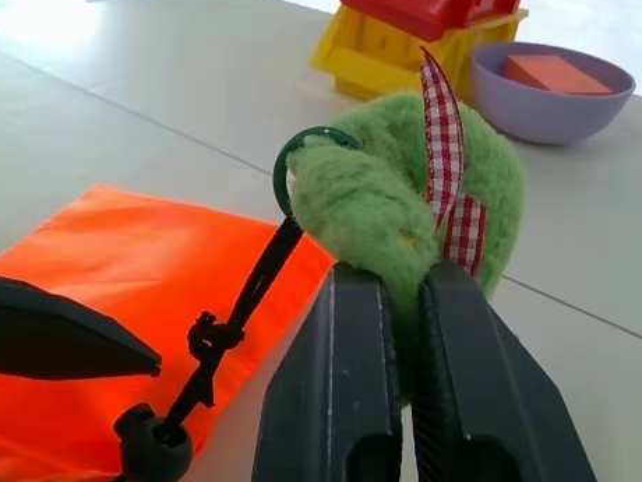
Is the surface at (296,175) less than 4 cm from the camera? Reply YES or NO.
NO
hey which is further back, the surface at (440,23) or the surface at (399,284)
The surface at (440,23)
How far does the camera sit from the surface at (83,44)?
Roughly 57.0 cm
What is the range offset of the surface at (444,31) behind the surface at (487,316)?
Roughly 37.1 cm
